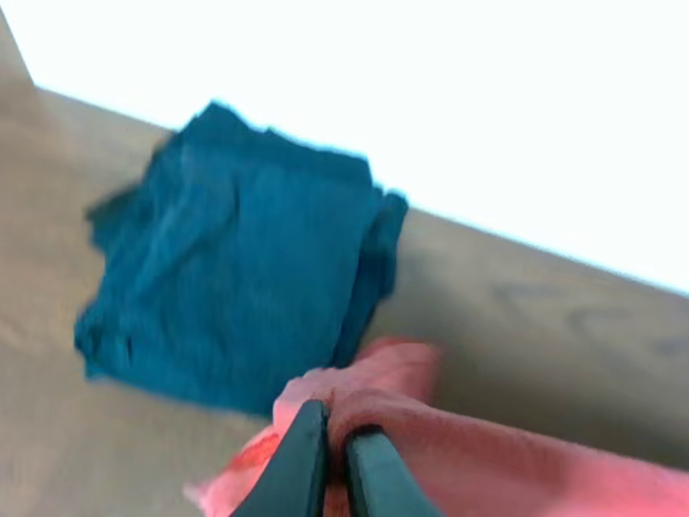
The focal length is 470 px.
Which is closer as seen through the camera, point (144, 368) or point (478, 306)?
point (144, 368)

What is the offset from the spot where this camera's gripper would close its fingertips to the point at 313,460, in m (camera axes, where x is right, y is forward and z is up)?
(-0.002, -0.027, 0.004)

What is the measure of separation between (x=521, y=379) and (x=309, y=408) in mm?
472

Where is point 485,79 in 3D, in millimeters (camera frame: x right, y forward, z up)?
(145, 480, 184)

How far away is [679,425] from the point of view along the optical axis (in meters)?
0.496

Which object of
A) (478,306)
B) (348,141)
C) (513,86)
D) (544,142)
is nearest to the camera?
(513,86)

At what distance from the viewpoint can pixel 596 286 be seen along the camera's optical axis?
23.39 inches

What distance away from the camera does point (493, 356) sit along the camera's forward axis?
0.514 metres

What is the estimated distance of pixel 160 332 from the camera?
0.377m

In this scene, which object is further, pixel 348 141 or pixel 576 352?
pixel 348 141

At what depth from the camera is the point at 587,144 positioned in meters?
0.500

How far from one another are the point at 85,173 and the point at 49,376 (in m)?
0.274

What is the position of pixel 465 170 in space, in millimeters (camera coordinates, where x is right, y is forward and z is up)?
(148, 571, 108)

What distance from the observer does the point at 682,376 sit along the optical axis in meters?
0.533

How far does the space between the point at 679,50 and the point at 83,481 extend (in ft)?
2.087

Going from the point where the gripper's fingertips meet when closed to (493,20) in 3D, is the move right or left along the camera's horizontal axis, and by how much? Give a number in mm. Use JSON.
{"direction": "right", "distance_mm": 141}

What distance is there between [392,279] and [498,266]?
0.624ft

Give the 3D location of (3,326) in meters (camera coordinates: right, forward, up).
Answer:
(-0.341, 0.455, -0.068)

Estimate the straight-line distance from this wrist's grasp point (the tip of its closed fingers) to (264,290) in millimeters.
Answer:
337

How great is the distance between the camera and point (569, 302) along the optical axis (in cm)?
57.4

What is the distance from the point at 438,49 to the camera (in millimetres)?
471

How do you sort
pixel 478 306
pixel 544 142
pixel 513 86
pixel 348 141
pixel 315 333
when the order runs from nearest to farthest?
pixel 315 333 < pixel 513 86 < pixel 544 142 < pixel 478 306 < pixel 348 141

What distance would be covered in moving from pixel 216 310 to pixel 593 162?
427 mm

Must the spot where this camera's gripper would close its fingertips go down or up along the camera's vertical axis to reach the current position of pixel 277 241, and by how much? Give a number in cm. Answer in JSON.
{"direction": "up", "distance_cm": 5.0}

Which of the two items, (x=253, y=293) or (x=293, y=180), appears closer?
(x=253, y=293)

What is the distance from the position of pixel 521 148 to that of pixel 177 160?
0.373 metres

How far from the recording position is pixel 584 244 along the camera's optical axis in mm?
604
